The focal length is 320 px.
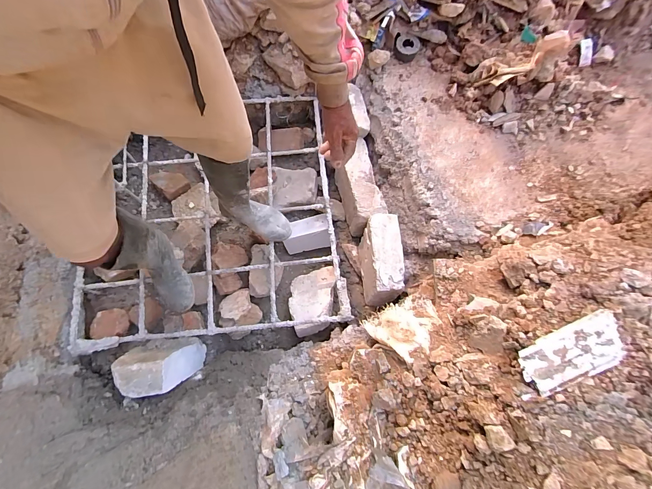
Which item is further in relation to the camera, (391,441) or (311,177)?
(311,177)

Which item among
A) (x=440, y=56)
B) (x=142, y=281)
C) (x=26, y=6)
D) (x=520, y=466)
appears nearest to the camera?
(x=26, y=6)

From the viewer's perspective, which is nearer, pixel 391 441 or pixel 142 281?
pixel 391 441

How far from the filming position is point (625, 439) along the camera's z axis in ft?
2.026

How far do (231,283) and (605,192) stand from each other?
132.5 cm

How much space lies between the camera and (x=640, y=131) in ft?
3.687

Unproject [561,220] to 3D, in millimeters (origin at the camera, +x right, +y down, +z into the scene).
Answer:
(739, -76, 1005)

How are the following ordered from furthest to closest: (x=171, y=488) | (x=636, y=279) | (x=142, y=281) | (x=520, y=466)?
(x=142, y=281), (x=171, y=488), (x=636, y=279), (x=520, y=466)

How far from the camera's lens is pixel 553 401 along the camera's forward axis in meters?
0.646

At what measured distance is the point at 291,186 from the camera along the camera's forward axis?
4.429 feet

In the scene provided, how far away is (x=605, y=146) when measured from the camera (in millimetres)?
1124

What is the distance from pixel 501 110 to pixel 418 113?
0.930 ft

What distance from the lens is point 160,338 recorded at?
3.583 ft

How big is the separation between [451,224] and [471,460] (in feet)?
2.065

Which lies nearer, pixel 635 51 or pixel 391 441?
pixel 391 441

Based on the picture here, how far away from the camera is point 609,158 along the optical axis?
1117mm

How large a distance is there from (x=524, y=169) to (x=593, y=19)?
703 millimetres

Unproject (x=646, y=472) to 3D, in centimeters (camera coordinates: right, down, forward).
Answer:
(60.2, 42.8, 60.2)

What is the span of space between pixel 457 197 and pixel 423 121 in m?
0.301

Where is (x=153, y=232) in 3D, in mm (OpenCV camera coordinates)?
(-492, -33, 913)

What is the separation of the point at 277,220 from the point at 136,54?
67.1 centimetres

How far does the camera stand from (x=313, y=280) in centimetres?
119.2

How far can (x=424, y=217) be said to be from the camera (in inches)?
41.30
